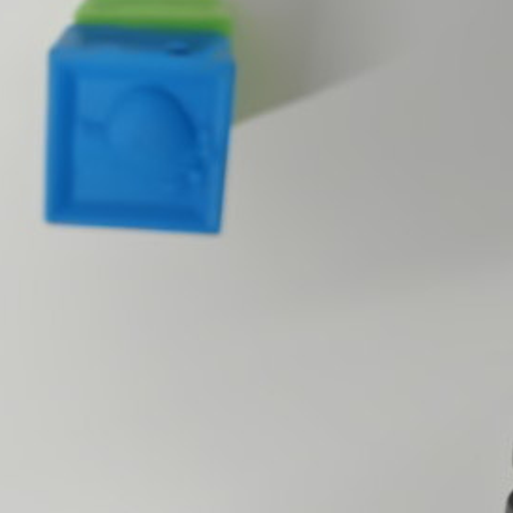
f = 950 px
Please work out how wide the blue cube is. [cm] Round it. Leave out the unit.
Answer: 5
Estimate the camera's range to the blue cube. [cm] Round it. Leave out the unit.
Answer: 28
